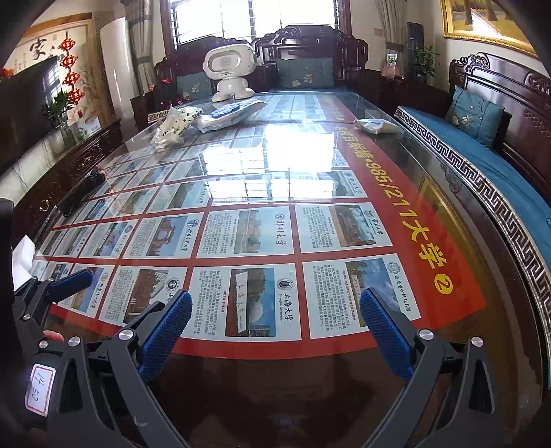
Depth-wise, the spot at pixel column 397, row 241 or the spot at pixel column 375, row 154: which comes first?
The spot at pixel column 397, row 241
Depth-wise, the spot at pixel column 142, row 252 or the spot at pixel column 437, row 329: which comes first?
The spot at pixel column 437, row 329
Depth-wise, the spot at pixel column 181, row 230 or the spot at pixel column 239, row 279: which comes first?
The spot at pixel column 239, row 279
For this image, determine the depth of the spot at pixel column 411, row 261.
0.18 m
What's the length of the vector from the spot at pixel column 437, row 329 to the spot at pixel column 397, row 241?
0.10 m
